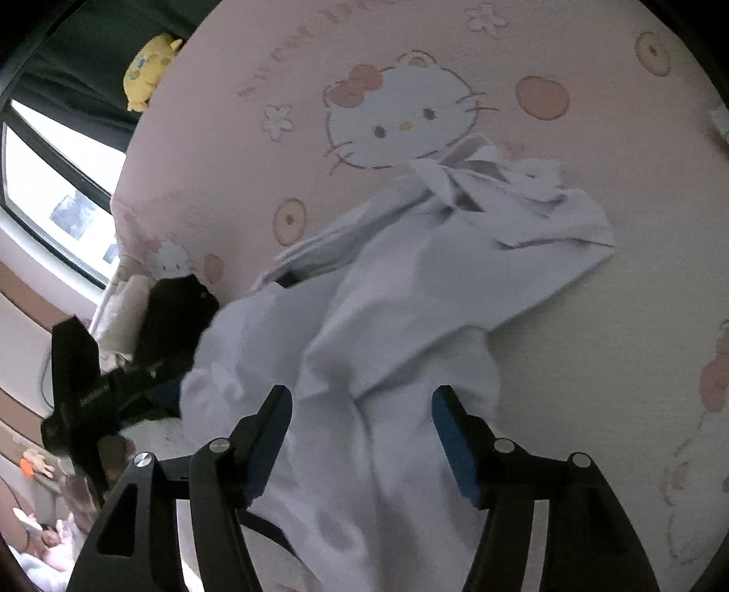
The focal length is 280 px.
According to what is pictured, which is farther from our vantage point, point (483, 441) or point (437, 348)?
point (437, 348)

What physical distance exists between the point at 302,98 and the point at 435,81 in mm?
155

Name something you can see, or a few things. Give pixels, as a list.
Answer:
- garment (410,319)

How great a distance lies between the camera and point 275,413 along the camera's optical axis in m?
0.098

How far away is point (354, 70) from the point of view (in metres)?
0.224

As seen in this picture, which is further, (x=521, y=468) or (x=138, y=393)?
(x=138, y=393)

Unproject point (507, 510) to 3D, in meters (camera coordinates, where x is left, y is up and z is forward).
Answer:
(-0.035, -0.048, 0.048)

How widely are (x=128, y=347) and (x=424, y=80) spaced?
50.0cm

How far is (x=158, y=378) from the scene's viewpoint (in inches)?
8.48

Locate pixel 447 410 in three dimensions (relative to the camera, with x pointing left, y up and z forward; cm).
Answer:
(-3.1, -3.7, 9.7)

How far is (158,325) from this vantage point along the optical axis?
0.327 m

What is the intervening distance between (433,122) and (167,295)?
41.7cm

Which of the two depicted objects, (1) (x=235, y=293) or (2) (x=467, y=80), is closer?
(2) (x=467, y=80)

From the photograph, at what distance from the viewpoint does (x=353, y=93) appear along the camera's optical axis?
237mm

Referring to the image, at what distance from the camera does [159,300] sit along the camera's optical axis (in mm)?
341

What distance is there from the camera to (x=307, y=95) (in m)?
0.253

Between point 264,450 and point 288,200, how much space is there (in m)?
0.305

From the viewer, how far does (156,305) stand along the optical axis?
337 millimetres
